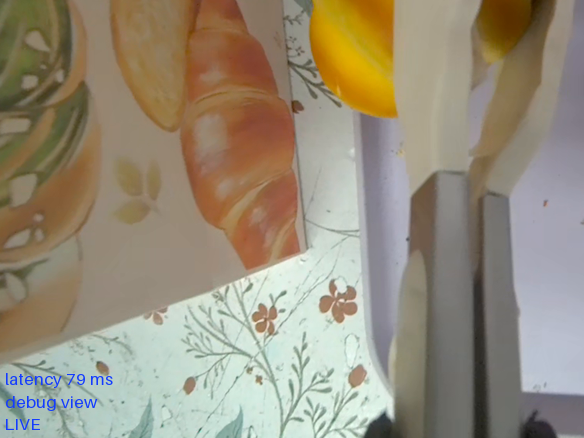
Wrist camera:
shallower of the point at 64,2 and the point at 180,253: the point at 64,2
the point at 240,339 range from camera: 9.9in
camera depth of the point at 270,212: 8.2in
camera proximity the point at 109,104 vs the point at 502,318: the point at 502,318
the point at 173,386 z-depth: 10.8in
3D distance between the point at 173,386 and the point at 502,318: 8.6in
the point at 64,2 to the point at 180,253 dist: 2.7in
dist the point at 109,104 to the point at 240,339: 5.1in
